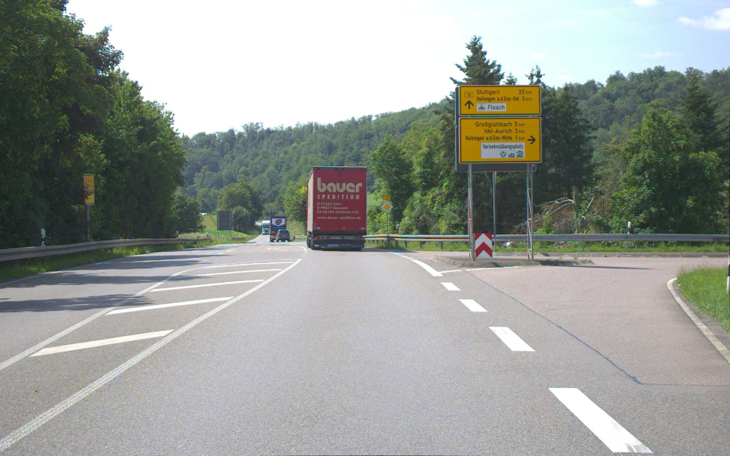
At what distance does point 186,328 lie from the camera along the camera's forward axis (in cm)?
1633

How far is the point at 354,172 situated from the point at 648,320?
41.9 metres

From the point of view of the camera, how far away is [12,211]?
4295cm

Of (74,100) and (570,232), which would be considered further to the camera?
(570,232)

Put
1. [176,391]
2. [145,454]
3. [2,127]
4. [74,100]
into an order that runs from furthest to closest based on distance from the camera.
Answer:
[74,100] > [2,127] > [176,391] > [145,454]

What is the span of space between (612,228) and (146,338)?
2041 inches

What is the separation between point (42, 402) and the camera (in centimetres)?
1025

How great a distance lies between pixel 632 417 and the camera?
968cm

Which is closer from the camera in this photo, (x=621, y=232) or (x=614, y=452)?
(x=614, y=452)

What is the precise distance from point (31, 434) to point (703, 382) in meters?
6.09

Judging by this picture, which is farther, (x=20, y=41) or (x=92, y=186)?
(x=92, y=186)

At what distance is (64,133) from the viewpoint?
149 ft

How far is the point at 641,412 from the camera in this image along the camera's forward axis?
9.99 metres

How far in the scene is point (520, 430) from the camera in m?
9.06

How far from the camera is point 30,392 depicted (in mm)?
10868

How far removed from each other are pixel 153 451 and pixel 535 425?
9.07 ft

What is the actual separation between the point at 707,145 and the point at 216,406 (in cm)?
6946

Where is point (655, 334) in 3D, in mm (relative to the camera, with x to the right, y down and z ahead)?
(3725, 1399, 16557)

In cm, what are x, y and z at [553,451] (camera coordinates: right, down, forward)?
(121, 144, 829)

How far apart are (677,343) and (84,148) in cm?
4224

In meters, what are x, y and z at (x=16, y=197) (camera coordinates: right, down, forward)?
(-11.58, -0.88, 43.61)

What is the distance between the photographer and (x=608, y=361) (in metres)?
13.3

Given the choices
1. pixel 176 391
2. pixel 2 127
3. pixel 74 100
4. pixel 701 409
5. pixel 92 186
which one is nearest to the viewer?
pixel 701 409
